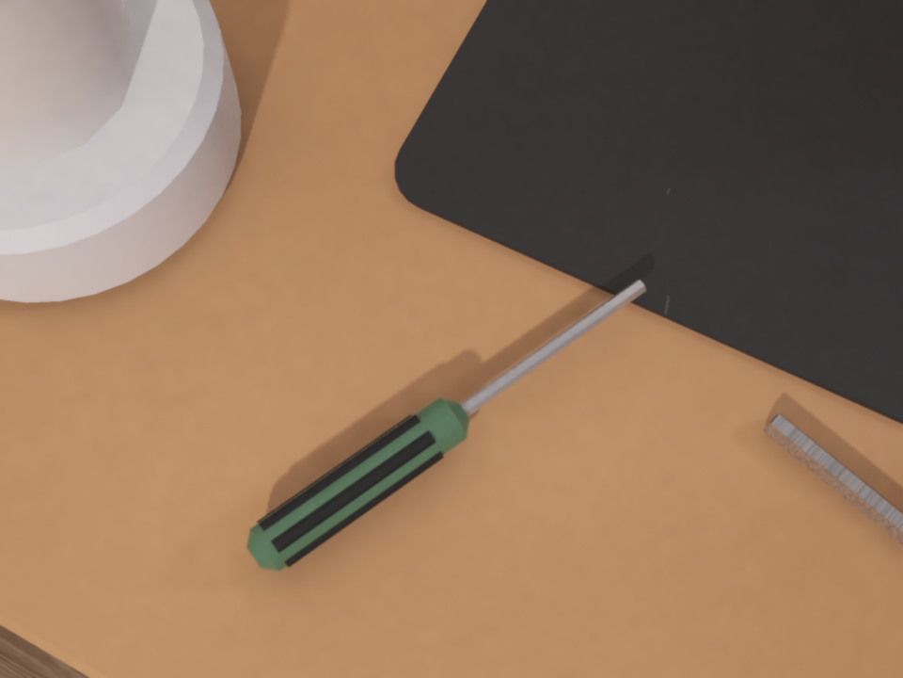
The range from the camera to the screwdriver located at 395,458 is 29 cm.
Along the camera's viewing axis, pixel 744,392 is 31 cm out.
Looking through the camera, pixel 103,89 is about 29 cm away.
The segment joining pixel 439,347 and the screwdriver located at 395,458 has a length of 4 cm.
